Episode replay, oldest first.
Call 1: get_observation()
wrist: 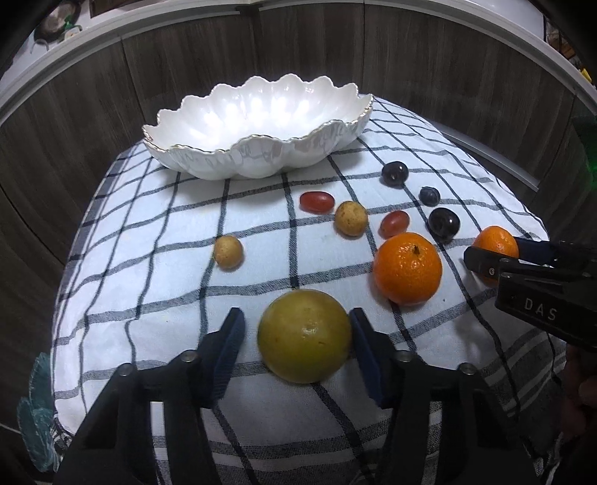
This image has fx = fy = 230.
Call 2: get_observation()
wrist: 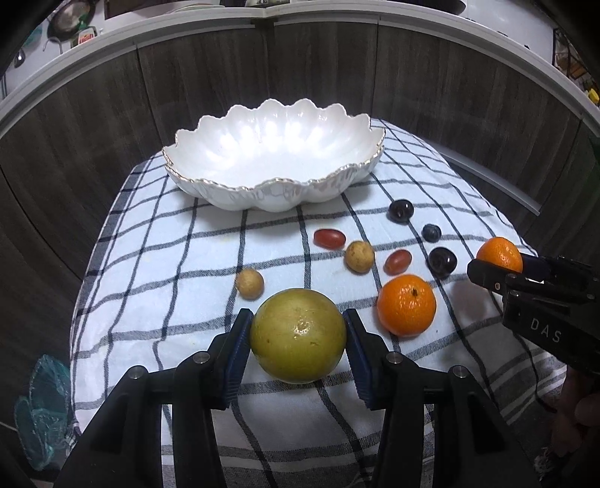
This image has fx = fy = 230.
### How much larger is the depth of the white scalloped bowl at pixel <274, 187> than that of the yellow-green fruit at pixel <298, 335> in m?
0.086 metres

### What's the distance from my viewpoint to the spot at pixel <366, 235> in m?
0.224 metres

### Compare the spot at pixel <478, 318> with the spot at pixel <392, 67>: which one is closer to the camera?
the spot at pixel <478, 318>

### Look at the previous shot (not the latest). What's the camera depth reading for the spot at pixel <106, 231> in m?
0.193 metres

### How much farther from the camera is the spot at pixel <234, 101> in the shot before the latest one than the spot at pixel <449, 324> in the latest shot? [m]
0.152 metres

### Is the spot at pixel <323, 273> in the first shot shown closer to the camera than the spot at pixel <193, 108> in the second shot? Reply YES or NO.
YES

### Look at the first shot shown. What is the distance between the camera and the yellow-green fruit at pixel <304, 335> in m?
0.089 metres

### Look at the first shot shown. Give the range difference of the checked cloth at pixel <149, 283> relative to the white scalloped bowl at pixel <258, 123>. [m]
-0.154 metres

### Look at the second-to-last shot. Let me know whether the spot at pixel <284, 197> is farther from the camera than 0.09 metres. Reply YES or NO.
YES

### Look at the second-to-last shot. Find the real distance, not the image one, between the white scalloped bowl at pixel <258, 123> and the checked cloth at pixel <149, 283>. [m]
0.276 metres

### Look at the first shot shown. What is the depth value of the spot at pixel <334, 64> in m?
0.477 metres

